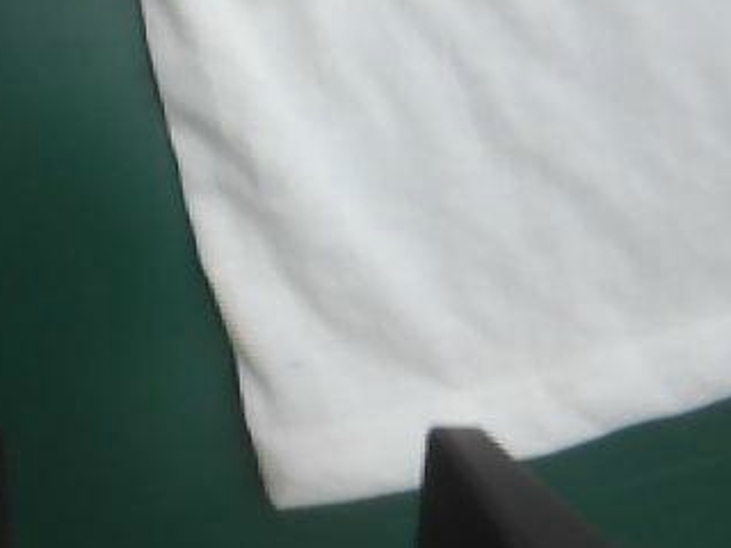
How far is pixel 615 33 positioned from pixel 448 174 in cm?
5.2

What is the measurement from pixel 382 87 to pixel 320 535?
0.364ft

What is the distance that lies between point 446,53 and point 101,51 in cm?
8.2

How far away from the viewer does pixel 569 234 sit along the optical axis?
28.6 cm

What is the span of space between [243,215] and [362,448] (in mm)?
65

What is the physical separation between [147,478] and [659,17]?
166mm

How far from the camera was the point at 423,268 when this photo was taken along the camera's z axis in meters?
0.278

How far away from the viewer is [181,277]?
10.45 inches

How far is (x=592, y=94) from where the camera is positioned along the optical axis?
11.07 inches

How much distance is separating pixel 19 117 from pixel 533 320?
134 millimetres

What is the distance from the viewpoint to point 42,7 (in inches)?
9.77

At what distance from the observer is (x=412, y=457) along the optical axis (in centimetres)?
28.5

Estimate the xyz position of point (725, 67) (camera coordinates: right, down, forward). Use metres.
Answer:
(0.086, -0.051, 0.288)

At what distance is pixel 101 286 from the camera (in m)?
0.261

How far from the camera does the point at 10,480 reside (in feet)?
0.863

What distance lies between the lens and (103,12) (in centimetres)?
25.1

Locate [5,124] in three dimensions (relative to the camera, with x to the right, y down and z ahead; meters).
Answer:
(-0.082, -0.034, 0.250)

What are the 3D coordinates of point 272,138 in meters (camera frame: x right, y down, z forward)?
(-0.022, -0.032, 0.264)
